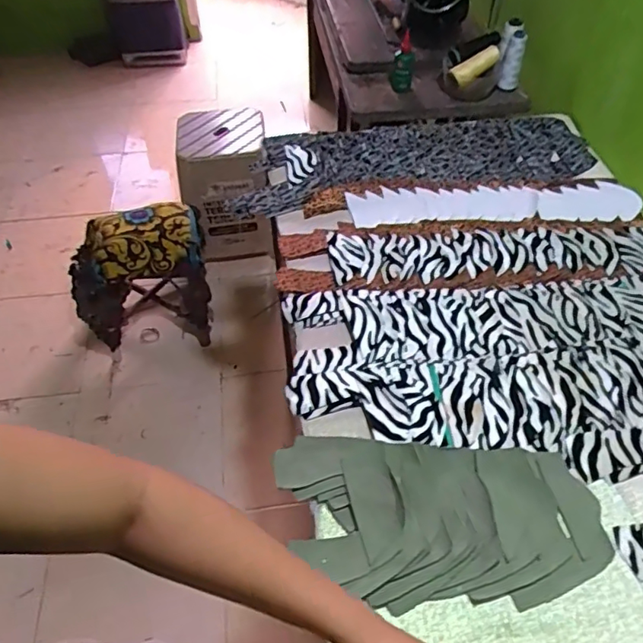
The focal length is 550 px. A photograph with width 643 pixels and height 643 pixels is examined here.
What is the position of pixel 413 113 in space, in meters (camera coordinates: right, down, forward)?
(0.206, -0.466, 1.227)

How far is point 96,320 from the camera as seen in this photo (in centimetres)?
153.3

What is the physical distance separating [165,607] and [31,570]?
27.1 centimetres

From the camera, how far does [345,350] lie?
0.719 m

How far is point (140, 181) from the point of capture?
2.356 m

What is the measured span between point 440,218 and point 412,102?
0.444m

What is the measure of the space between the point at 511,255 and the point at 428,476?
1.349 feet

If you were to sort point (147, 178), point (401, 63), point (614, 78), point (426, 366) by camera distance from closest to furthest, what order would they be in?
point (426, 366) < point (614, 78) < point (401, 63) < point (147, 178)

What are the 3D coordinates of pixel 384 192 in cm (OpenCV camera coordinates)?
(11.1, -22.6, 95.9)

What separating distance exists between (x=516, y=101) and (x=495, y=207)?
1.555 ft

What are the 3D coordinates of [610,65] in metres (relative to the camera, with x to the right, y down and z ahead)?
(0.537, -0.476, 1.015)

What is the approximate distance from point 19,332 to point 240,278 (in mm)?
748

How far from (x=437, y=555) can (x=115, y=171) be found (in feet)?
8.089

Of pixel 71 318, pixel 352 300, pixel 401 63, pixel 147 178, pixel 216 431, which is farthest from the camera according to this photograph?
pixel 147 178

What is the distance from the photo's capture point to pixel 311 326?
767 mm

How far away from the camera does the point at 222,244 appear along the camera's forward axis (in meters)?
1.915

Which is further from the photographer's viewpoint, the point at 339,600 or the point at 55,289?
the point at 55,289

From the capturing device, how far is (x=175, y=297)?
5.860 feet

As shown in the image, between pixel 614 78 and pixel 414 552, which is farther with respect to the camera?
pixel 614 78

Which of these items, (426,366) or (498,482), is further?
(426,366)

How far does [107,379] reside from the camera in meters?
1.697

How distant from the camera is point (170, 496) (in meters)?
0.375

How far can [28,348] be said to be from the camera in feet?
5.886
